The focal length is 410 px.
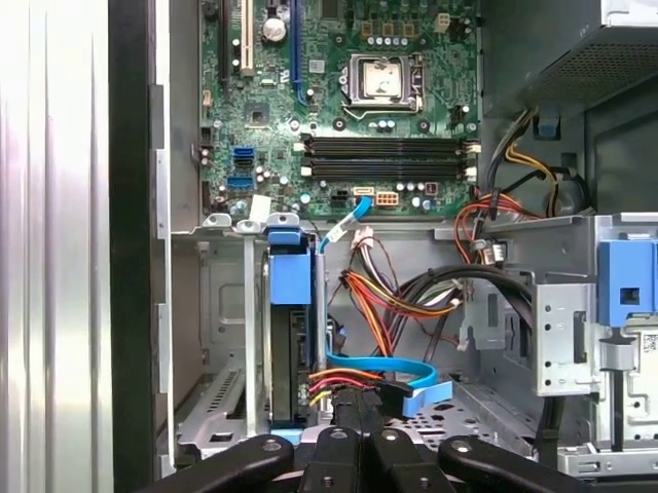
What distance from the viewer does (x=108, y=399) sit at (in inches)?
14.42

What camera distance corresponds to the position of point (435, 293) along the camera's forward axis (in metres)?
0.359

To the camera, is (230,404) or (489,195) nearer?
(230,404)

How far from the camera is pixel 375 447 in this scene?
0.111 m

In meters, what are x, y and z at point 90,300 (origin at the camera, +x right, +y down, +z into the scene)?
(-0.215, 0.044, 0.364)

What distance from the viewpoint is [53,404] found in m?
0.362

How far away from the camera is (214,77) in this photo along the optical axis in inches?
13.88

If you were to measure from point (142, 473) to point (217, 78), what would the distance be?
0.303 metres

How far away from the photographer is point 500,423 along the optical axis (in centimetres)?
26.4

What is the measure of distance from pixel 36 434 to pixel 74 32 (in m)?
0.363

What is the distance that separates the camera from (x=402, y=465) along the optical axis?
9.7 centimetres

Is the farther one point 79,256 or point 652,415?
point 79,256

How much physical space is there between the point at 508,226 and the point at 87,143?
366mm

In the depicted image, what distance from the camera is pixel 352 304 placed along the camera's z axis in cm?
37.5

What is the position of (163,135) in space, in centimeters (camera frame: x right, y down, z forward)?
(-8.2, -5.8, 20.3)

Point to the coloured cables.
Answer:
(397,293)

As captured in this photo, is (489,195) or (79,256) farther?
(79,256)

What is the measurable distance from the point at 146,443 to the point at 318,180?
0.238 metres
